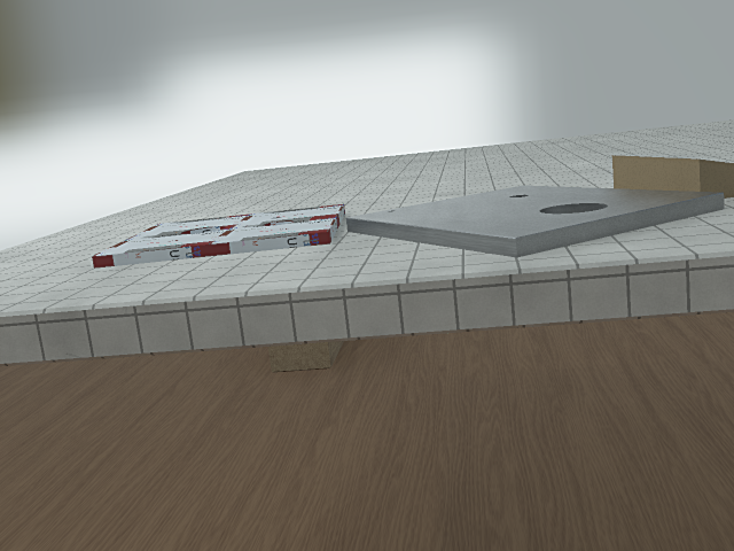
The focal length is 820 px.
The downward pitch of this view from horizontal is 11°.
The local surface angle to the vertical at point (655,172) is 0°.
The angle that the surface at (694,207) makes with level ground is 90°.
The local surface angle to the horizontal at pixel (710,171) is 90°.
